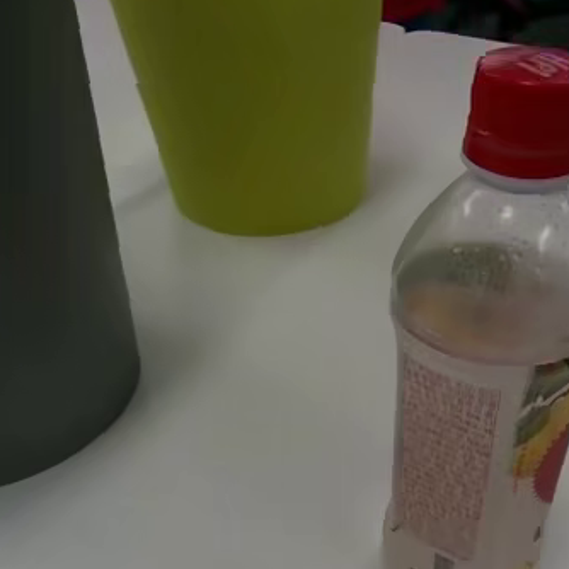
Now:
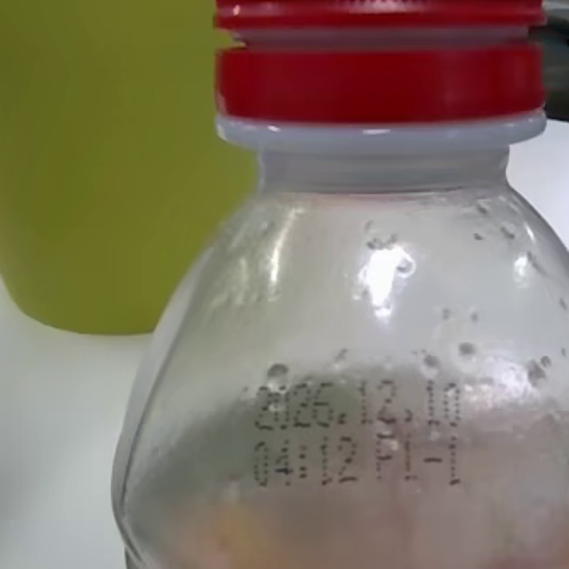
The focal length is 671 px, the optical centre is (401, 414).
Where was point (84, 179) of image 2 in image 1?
[251, 120]
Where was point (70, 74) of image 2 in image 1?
[251, 45]
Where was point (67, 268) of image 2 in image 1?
[231, 186]
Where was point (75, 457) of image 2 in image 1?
[247, 317]
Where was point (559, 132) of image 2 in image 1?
out of view
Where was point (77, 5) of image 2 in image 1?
out of view
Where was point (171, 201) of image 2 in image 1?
[308, 136]
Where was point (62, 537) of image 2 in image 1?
[247, 363]
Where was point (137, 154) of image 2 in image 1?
[288, 101]
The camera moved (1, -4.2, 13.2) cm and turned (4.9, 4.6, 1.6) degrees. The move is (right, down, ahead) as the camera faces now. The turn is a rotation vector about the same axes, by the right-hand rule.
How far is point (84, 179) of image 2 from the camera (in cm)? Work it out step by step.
Same point in image 1: (251, 120)
Lens distortion: small
With the camera's turn undone = (251, 120) rotated by (-4.9, -4.6, -1.6) degrees = (192, 186)
Parallax in x = 192 - 84 = 108 px
Pixels from centre = 192 - 401 = -209 px
Depth = (focal length × move right - pixels from centre × move ahead) / parallax = (671 × 1 - (-209) × 13.2) / 108 = (671 - (-2758.8)) / 108 = 3429.8 / 108 = 31.8 cm
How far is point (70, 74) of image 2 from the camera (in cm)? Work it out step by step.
Same point in image 1: (251, 45)
Lens distortion: small
With the camera's turn undone = (251, 45) rotated by (-4.9, -4.6, -1.6) degrees = (192, 115)
Parallax in x = 192 - 70 = 122 px
Pixels from centre = 192 - 401 = -209 px
Depth = (focal length × move right - pixels from centre × move ahead) / parallax = (671 × 1 - (-209) × 13.2) / 122 = (671 - (-2758.8)) / 122 = 3429.8 / 122 = 28.1 cm
